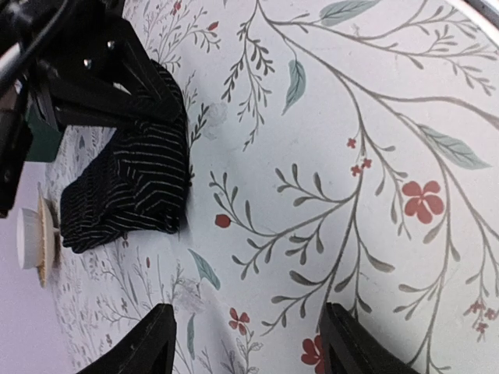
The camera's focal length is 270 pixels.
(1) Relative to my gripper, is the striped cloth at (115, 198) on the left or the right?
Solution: left
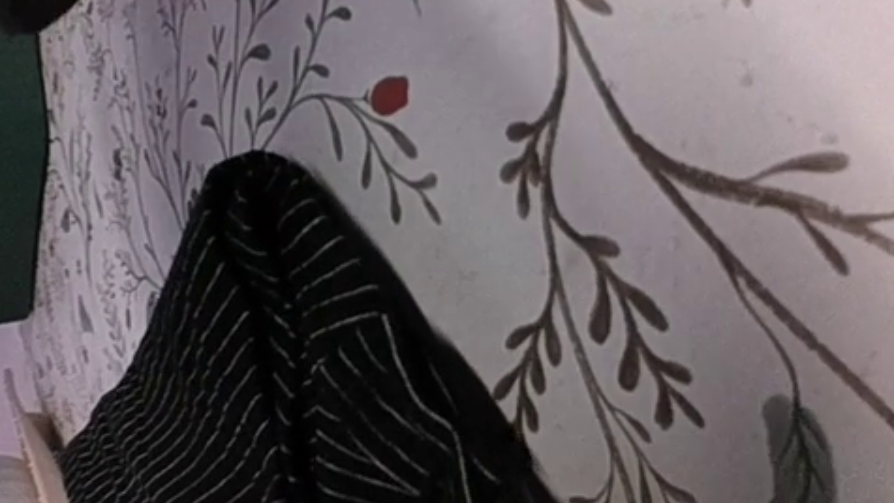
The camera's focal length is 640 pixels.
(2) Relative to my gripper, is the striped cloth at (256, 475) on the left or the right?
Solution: left
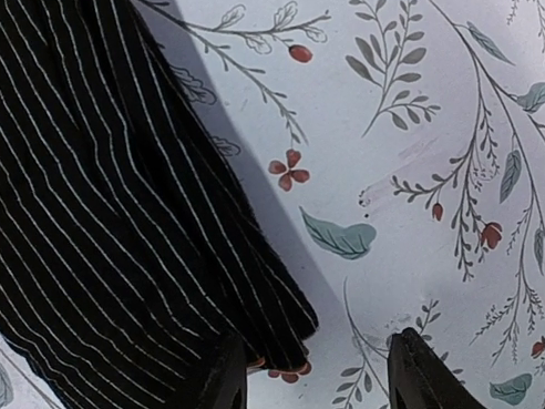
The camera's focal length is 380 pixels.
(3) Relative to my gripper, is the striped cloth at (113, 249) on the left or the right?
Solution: left
